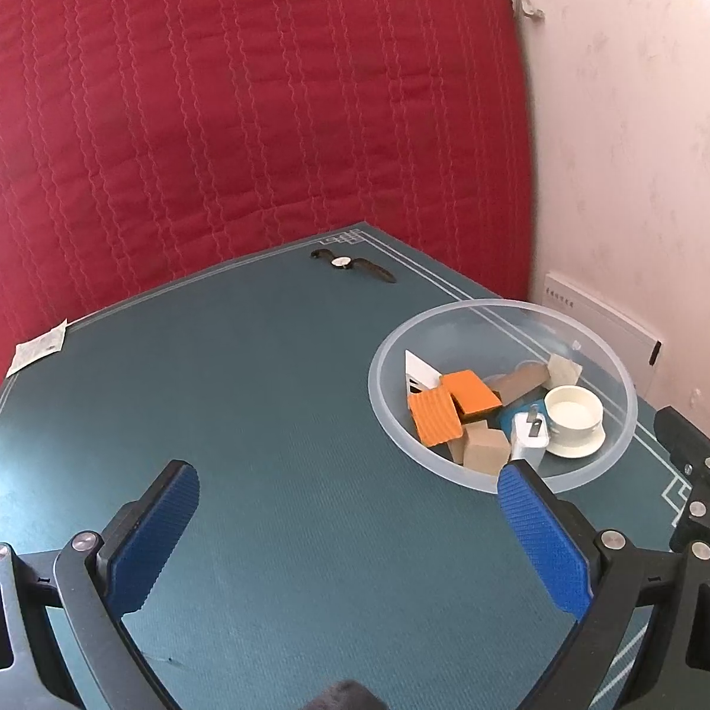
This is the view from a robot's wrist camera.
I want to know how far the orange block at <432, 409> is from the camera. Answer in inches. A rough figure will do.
10 in.

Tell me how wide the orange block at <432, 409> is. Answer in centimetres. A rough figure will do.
3 cm.

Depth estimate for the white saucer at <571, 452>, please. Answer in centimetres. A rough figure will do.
23 cm.

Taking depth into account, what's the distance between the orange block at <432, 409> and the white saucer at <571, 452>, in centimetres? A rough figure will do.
11 cm.

